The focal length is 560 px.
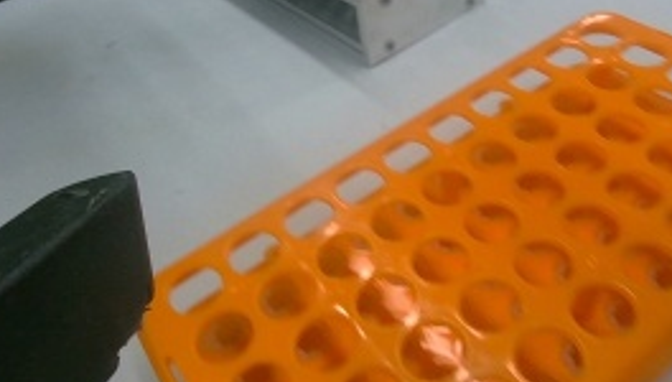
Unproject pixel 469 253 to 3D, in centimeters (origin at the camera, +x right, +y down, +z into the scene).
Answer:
(4.3, 2.0, 17.4)

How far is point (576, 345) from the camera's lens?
5.79 inches

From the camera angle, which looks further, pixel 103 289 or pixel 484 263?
pixel 484 263

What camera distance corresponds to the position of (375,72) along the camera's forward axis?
0.34 m

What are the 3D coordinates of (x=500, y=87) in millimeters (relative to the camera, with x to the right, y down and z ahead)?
(69, -43, 226)

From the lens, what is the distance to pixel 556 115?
0.21 metres

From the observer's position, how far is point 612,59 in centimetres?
22.7

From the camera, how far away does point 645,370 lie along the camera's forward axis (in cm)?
14.4

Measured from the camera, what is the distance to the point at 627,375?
140mm

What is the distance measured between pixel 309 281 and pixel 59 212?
10.9 centimetres

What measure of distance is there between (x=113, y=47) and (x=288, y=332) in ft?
1.04

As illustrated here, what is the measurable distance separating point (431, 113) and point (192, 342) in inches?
4.89

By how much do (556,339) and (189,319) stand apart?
0.11 metres

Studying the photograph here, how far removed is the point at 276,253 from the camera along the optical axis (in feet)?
0.63

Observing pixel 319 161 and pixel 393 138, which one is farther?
pixel 319 161

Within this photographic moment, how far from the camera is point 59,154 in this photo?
0.33 m

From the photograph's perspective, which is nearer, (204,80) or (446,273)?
(446,273)

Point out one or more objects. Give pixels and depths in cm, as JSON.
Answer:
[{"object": "orange rack", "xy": [505, 271], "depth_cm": 16.7}]
